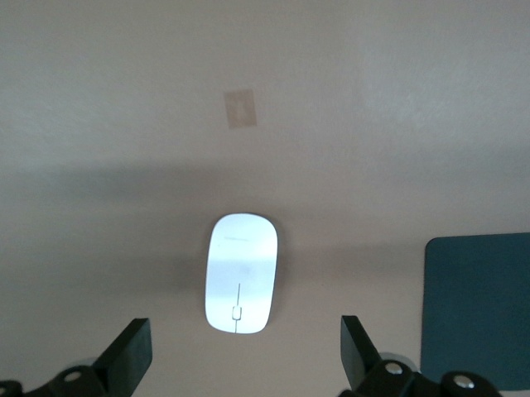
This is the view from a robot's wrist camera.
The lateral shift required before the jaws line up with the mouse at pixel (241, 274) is 0.013 m left.
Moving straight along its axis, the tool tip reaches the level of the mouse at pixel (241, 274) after 0.120 m.
